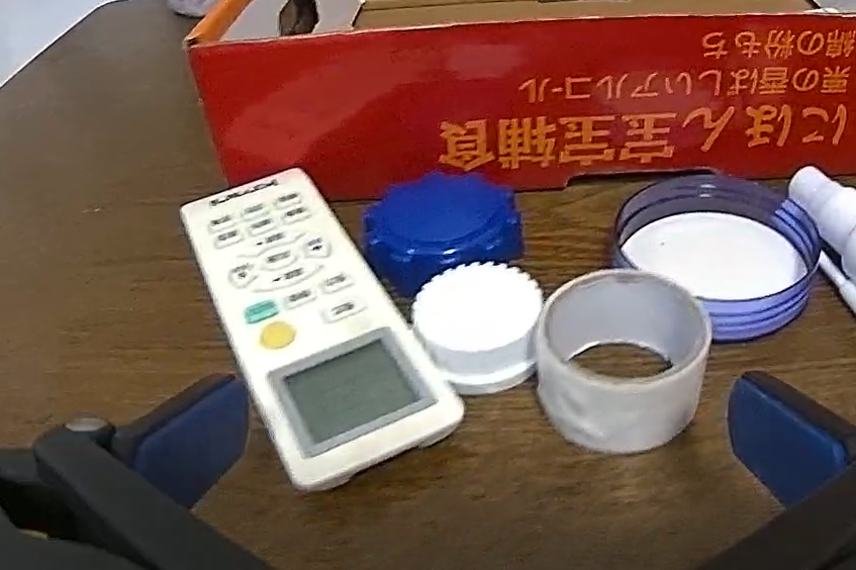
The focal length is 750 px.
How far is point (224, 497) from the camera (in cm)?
17.9
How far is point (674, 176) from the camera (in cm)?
28.7
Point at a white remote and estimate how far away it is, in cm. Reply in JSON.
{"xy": [318, 331], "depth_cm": 20.7}
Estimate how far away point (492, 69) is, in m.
0.256
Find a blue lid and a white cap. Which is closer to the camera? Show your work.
Blue lid: at (440, 225), depth ~ 24.5 cm
White cap: at (480, 326), depth ~ 20.7 cm
Comparison: 20.7 < 24.5
Answer: white cap
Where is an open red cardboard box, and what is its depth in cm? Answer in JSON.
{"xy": [596, 124], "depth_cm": 26.9}
